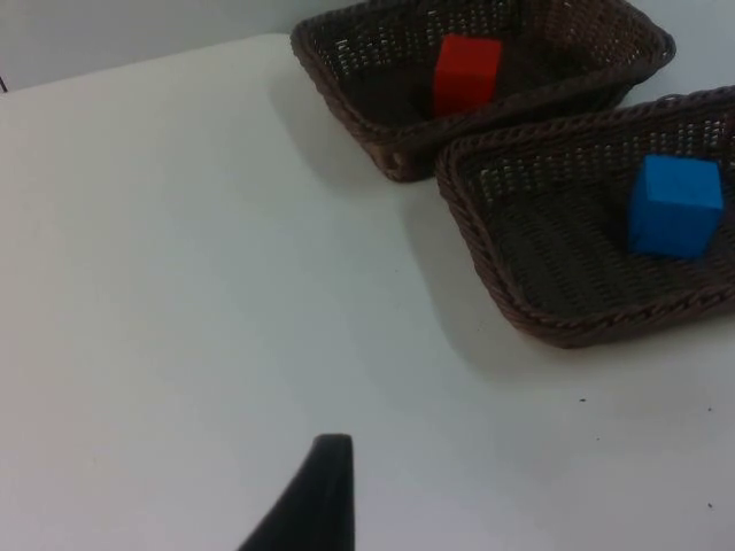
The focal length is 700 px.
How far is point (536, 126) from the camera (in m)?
0.529
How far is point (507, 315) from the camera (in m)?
0.423
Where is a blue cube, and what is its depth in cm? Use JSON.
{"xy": [678, 206], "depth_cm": 47.0}
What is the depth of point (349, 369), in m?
0.467
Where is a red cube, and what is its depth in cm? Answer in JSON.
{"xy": [467, 63], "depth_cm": 57.4}
